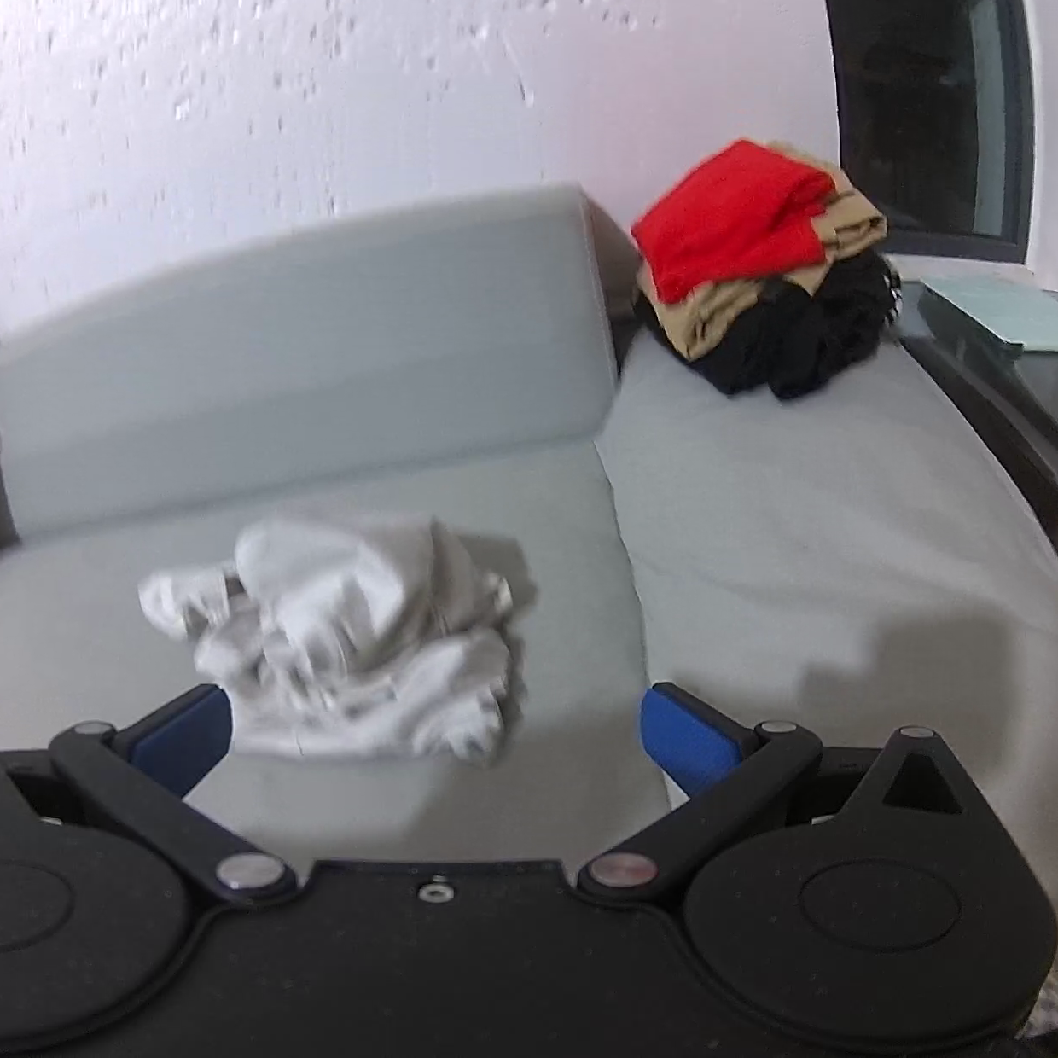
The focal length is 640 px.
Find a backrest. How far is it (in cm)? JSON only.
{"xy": [443, 332], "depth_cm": 62.6}
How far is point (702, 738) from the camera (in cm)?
10.1
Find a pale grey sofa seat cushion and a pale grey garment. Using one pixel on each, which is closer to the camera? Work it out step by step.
Pale grey sofa seat cushion: pixel (44, 643), depth ≈ 56.9 cm
Pale grey garment: pixel (348, 636), depth ≈ 38.5 cm
Depths: 38.5 < 56.9
Closer: pale grey garment
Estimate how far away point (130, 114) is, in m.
0.581
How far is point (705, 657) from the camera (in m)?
0.395
